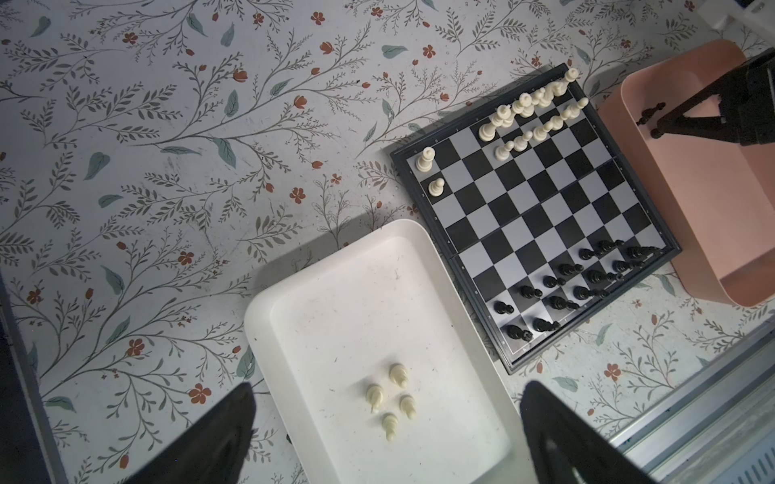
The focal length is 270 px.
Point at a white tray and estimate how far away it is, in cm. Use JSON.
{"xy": [369, 309], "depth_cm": 28.7}
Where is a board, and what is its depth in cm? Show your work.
Location: (515, 214)
Endpoints: (471, 111), (595, 312)
Apparent size = sqrt((595 - 471)**2 + (312 - 111)**2) = 236 px
True size ~ 24.7 cm
Distance = focal length * true size / apparent size = 270 * 24.7 / 236 = 28.3 cm
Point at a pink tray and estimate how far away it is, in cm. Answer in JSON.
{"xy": [709, 180], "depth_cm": 34.9}
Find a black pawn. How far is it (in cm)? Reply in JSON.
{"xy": [504, 308], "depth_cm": 27.2}
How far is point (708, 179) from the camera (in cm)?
34.9
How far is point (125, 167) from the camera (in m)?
0.288
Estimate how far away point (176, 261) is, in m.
0.280
